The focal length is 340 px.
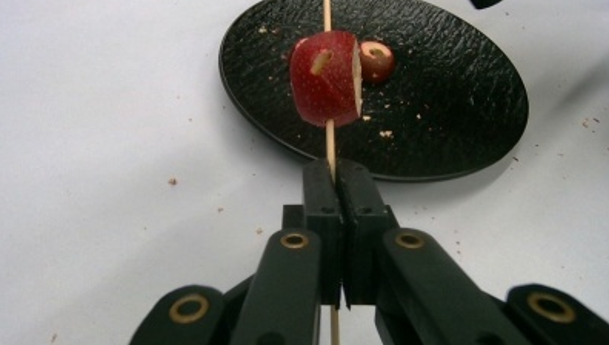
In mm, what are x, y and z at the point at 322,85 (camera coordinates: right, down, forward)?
(5, -23, 89)

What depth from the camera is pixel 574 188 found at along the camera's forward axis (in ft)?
0.677

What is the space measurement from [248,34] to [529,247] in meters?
0.220

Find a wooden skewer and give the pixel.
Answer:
(328, 140)

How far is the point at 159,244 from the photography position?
0.524 ft

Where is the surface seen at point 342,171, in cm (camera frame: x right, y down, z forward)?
(1.1, 0.0, 9.7)

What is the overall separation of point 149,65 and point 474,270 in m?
0.244

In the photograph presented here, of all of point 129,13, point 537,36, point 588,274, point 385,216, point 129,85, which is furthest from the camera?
point 537,36

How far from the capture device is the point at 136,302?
144 millimetres

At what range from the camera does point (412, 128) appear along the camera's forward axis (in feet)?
0.683

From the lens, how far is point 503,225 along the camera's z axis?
185 millimetres

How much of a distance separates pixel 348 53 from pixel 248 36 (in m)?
0.170

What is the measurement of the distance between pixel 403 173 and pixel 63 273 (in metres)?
0.167

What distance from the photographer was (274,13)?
0.260 metres

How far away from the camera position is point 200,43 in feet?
0.847

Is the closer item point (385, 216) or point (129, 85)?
point (385, 216)

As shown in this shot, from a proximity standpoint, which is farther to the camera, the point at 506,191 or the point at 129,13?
the point at 129,13

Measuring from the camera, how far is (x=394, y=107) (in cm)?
22.2

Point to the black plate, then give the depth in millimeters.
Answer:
(465, 99), 230 millimeters
